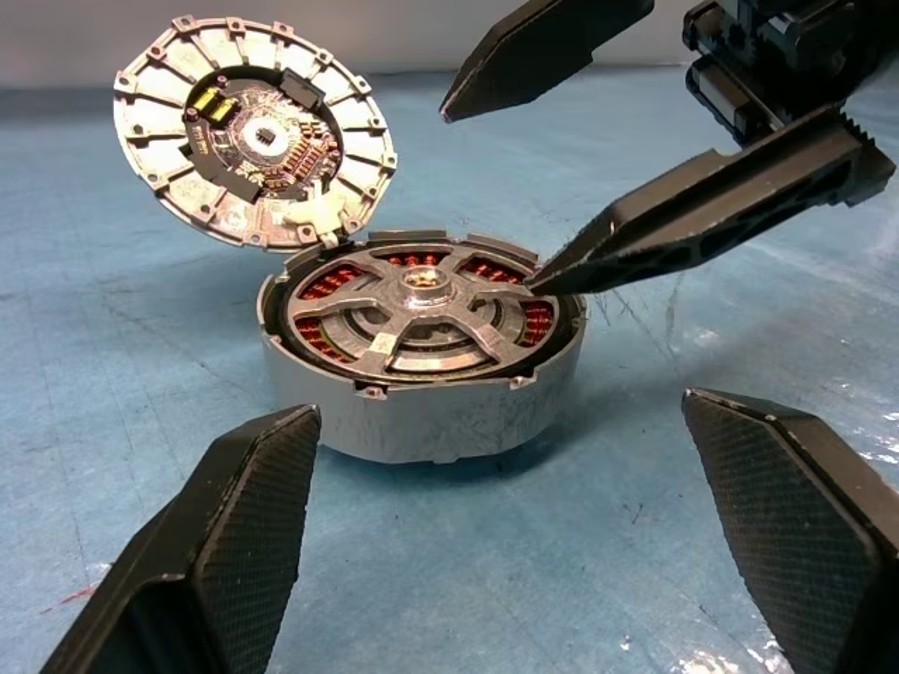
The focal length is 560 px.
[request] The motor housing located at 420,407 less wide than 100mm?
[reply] yep
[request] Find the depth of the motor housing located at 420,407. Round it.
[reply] approximately 13cm
